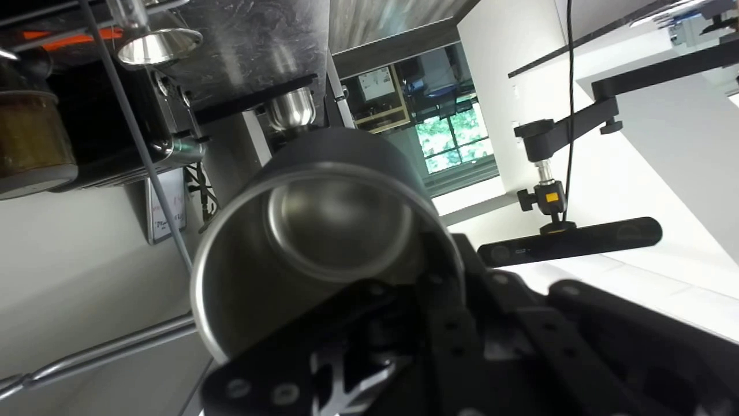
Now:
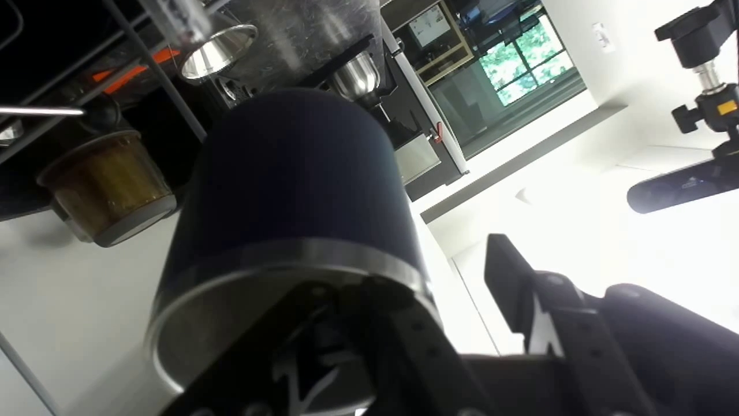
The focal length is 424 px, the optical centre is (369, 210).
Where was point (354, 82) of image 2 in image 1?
[290, 113]
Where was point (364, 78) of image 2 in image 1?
[301, 112]
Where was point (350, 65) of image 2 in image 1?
[290, 95]
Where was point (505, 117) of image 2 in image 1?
[428, 183]
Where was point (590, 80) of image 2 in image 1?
[503, 168]
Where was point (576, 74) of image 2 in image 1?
[493, 161]
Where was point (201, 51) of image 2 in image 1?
[142, 40]
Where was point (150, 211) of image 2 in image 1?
[46, 175]
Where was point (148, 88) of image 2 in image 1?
[77, 61]
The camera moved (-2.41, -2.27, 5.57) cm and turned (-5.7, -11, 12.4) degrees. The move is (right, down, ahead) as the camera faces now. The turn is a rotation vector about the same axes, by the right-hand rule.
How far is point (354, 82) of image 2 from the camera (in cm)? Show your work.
Same point in image 1: (290, 113)
Lens distortion: small
With the camera's turn undone = (290, 113) rotated by (5.7, 11, -12.4) degrees = (347, 81)
Disparity in x = 347 - 354 = -7 px, too small to triangulate
Depth: about 138.6 cm
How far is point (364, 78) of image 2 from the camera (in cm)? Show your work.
Same point in image 1: (301, 112)
Lens distortion: small
With the camera's turn undone = (301, 112) rotated by (5.7, 11, -12.4) degrees = (358, 77)
Disparity in x = 358 - 364 = -6 px, too small to triangulate
Depth: about 137.6 cm
